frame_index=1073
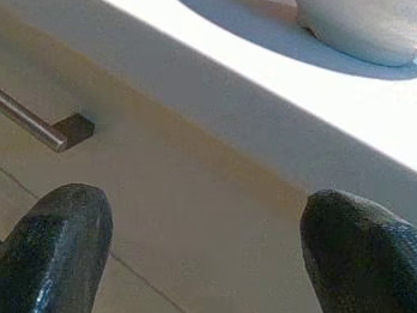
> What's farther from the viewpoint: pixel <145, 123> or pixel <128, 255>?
Pixel <128, 255>.
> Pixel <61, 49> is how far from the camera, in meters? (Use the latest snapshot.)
0.265 metres.
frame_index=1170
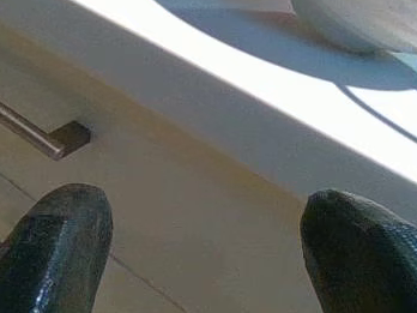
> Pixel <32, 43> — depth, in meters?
0.273 metres.
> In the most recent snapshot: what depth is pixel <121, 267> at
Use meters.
0.328 metres.
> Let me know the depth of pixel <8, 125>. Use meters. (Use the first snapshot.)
0.325 metres.
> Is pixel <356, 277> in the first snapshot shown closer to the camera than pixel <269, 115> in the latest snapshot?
Yes.
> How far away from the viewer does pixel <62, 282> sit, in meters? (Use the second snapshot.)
0.066 metres.
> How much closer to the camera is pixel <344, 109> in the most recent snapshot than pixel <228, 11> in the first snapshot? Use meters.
0.049 metres.
